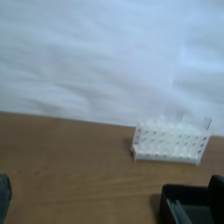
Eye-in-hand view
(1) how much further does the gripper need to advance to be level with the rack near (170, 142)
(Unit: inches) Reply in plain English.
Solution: To be level with the rack near (170, 142), the gripper must still advance 13.4 inches.
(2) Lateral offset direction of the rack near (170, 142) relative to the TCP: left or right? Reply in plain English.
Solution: For alignment with the rack near (170, 142), the direction of travel is right.
